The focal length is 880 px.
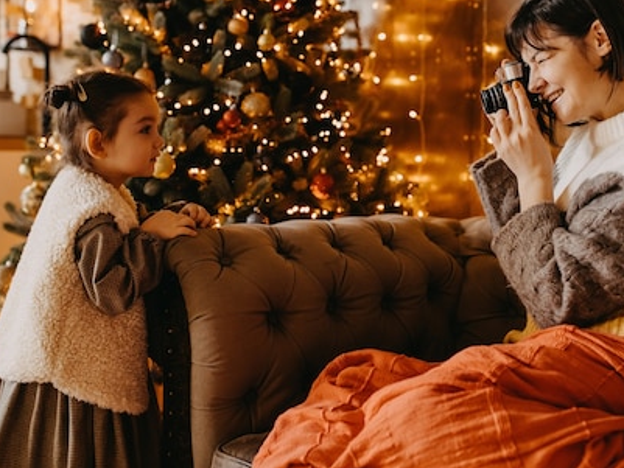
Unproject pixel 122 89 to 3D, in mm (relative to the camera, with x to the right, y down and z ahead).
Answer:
(-366, -280, 1731)

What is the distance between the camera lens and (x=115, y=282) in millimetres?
1559

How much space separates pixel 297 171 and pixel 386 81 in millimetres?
780

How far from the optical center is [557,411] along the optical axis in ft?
3.97

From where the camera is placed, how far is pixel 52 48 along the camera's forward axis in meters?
4.50

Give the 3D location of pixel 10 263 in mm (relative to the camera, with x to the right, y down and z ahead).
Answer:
(-1015, 98, 3058)

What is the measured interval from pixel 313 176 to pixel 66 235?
1.17m

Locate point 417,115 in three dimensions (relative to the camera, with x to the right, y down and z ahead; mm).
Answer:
(395, -441, 3269)

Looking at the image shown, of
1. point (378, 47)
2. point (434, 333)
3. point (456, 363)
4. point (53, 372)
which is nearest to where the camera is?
point (456, 363)

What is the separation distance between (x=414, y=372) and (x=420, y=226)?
22.3 inches

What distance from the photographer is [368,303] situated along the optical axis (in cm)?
180

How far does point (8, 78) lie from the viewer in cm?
458

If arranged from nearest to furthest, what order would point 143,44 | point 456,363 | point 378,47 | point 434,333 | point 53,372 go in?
point 456,363 → point 53,372 → point 434,333 → point 143,44 → point 378,47

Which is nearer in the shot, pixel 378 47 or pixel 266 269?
pixel 266 269

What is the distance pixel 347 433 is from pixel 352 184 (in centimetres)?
150

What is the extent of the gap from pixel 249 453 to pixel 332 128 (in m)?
1.50

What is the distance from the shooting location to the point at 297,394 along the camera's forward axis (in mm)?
1690

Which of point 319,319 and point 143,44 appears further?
point 143,44

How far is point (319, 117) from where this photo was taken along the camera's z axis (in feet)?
9.12

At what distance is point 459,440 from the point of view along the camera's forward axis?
1.18 m

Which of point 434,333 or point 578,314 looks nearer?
point 578,314

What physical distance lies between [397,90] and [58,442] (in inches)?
80.7

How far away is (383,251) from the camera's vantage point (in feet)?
6.13
